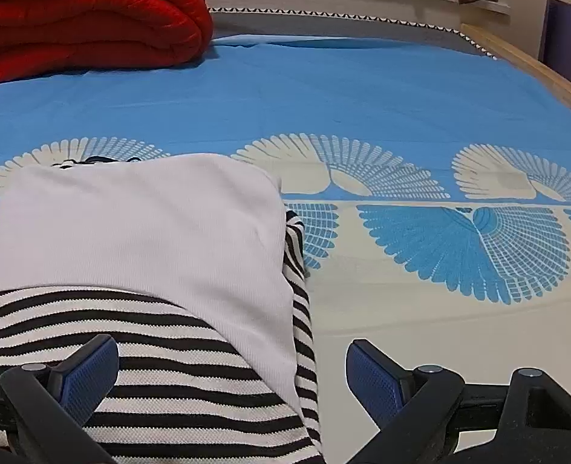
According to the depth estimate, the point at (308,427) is 0.261 m from the camera.
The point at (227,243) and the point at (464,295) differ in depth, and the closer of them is the point at (227,243).
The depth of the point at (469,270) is 0.421 m.
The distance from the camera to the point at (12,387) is 0.075 m.
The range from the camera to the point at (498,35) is 1.325 m.
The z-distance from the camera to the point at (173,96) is 0.701 m.
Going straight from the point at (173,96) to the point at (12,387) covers 0.687 m.
